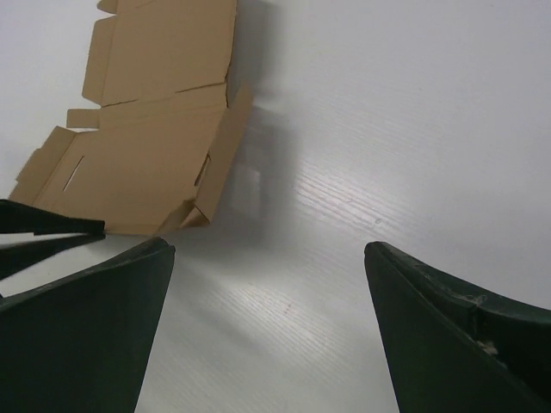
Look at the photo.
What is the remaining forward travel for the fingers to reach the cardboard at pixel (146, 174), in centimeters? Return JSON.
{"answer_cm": 14.5}

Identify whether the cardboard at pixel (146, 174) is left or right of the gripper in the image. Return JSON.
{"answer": "left"}

